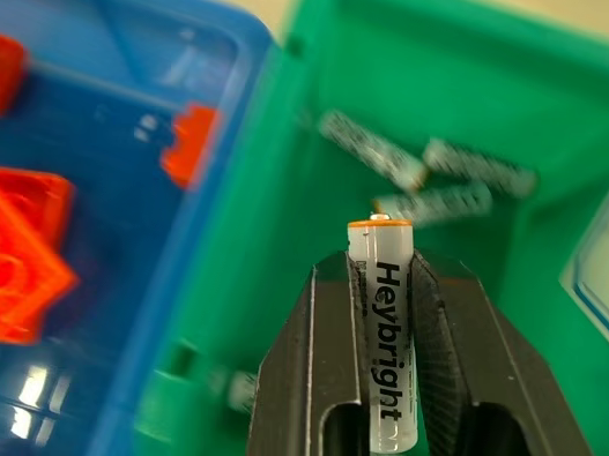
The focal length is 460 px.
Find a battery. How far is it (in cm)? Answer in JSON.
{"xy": [386, 339], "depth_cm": 9.0}
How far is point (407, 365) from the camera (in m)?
0.091
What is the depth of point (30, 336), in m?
0.159
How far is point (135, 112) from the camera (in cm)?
18.6
